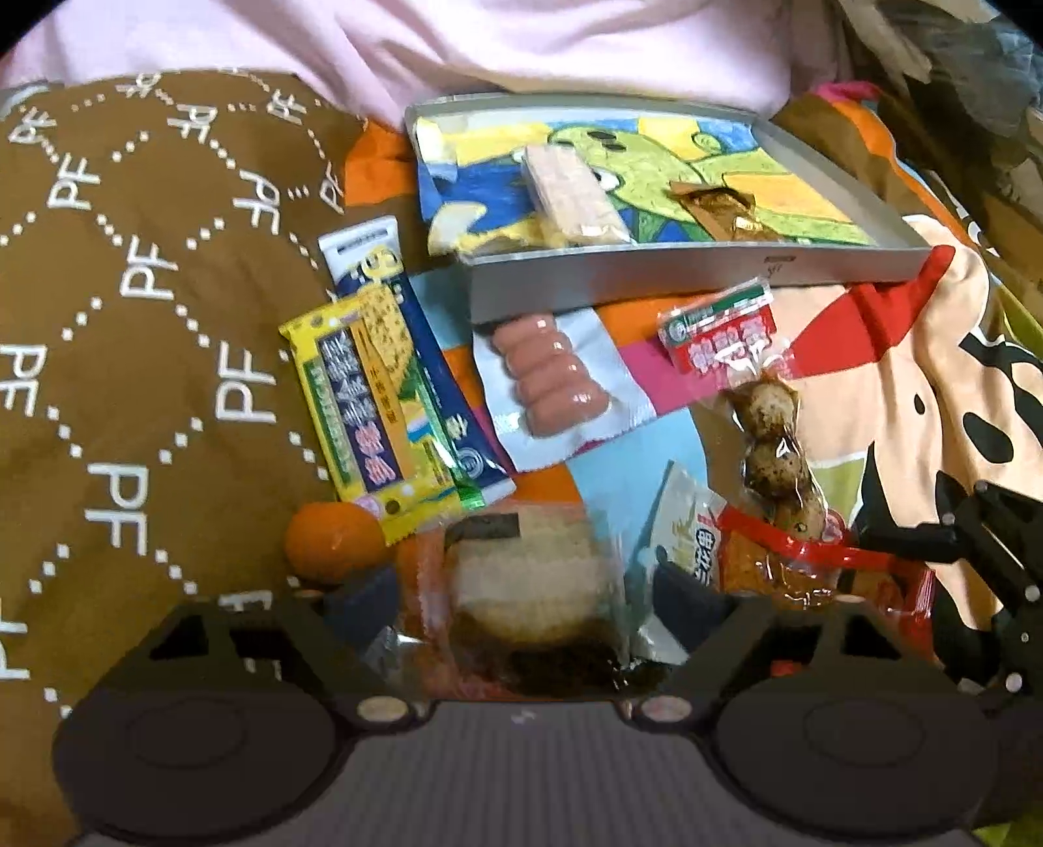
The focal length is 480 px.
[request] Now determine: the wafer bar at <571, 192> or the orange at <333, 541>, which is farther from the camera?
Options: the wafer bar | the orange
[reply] the wafer bar
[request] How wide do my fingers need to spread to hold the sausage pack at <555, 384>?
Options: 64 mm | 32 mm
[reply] 64 mm
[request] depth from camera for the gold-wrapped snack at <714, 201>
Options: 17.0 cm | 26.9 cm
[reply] 26.9 cm
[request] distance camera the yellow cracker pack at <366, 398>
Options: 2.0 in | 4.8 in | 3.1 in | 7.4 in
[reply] 7.4 in
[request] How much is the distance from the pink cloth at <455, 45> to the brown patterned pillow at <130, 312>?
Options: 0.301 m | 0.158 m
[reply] 0.301 m
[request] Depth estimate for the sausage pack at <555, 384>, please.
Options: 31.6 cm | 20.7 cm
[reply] 20.7 cm
